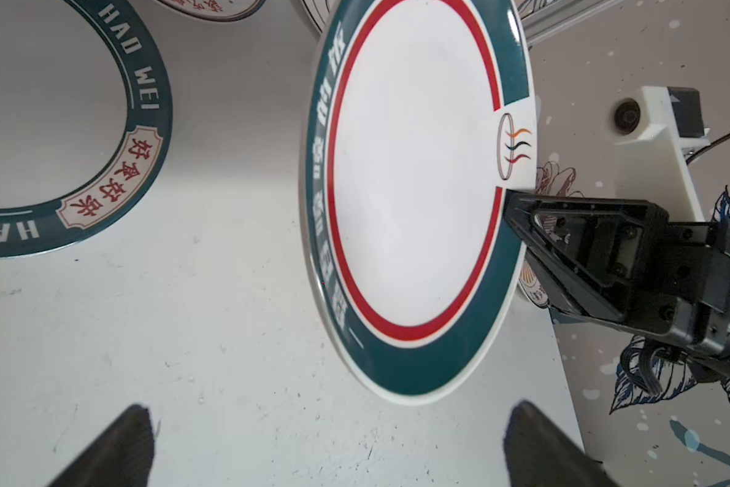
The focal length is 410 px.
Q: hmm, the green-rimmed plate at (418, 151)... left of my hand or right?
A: right
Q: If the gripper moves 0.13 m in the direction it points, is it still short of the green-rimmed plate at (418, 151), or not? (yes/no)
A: no
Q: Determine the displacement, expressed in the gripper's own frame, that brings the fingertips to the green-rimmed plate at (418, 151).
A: 0.040 m right, 0.021 m up, 0.101 m forward
